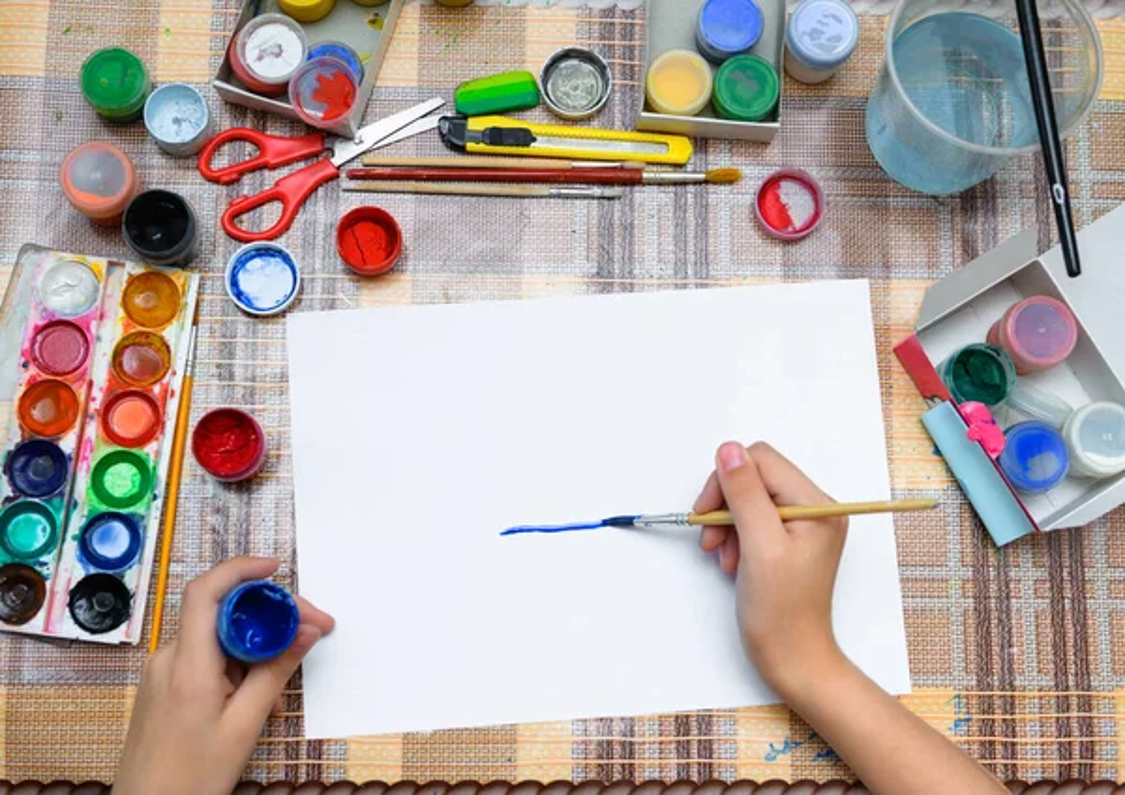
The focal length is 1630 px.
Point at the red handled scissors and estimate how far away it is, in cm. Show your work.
Pixel: (306, 175)
Endpoints: (205, 179), (443, 104)
Size in the image = sqrt((443 - 205)^2 + (179 - 104)^2) = 250 px
Actual size ≈ 12.5 cm
Depth = focal length * actual size / size in the image = 1630 * 12.5 / 250 = 81.5 cm
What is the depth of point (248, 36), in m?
0.810
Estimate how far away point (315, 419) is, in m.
0.803
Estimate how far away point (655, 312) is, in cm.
81.2
